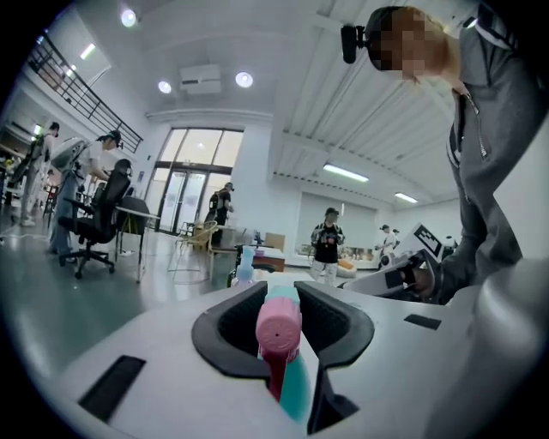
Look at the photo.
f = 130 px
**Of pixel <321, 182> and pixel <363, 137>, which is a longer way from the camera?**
pixel <321, 182>

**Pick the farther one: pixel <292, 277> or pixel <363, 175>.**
pixel <363, 175>

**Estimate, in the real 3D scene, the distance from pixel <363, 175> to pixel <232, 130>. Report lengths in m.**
4.48

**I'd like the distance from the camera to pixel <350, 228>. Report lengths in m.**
4.33

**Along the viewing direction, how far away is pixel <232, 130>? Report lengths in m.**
4.07

